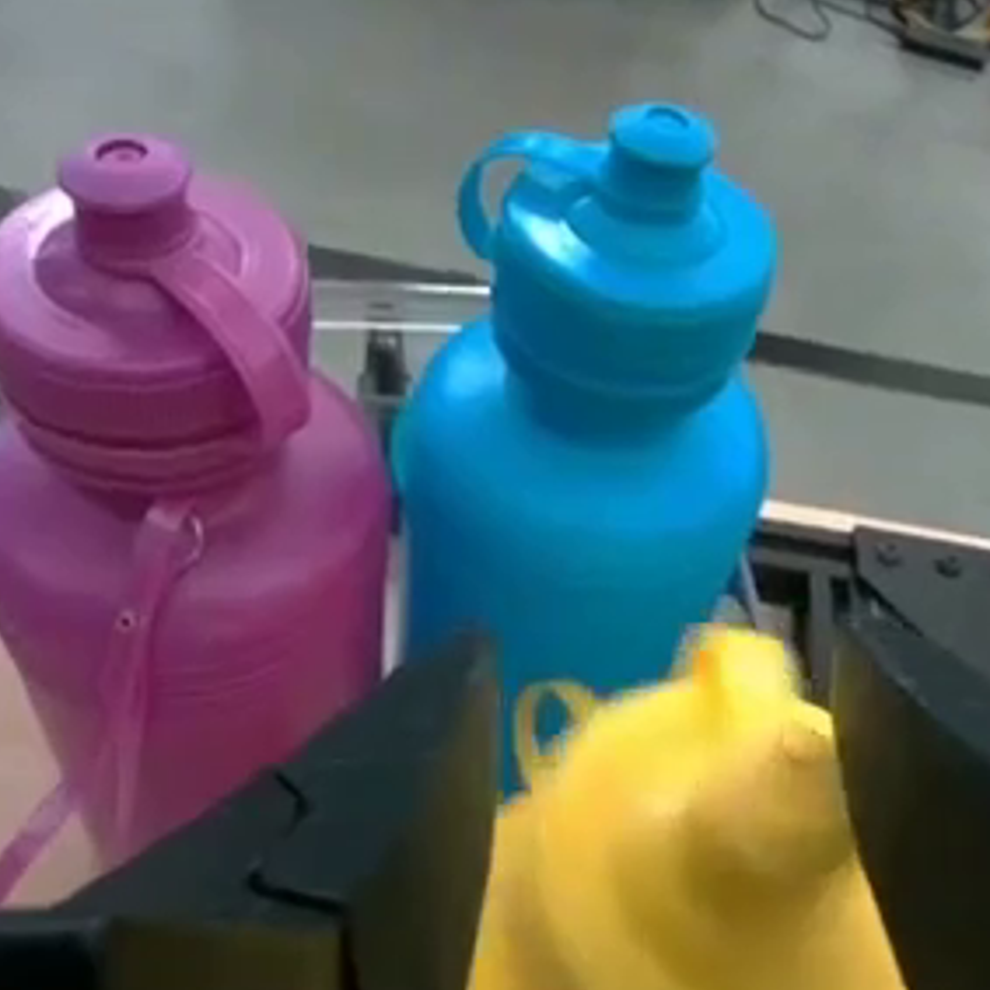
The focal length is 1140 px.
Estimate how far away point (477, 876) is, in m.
0.094
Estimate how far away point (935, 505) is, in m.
1.625
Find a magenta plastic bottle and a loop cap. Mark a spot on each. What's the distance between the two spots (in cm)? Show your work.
Magenta plastic bottle: at (152, 533), depth ≈ 17.5 cm
Loop cap: at (641, 271), depth ≈ 18.0 cm
Offset in the image plane ≈ 8.6 cm
Depth offset = 18.0 − 17.5 = 0.5 cm
Total distance = √(offset in the image plane² + depth offset²) = √(8.6² + 0.5²) = 8.6 cm
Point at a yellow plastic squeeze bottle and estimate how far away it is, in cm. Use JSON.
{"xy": [690, 865], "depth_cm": 10.6}
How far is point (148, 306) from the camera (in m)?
0.156
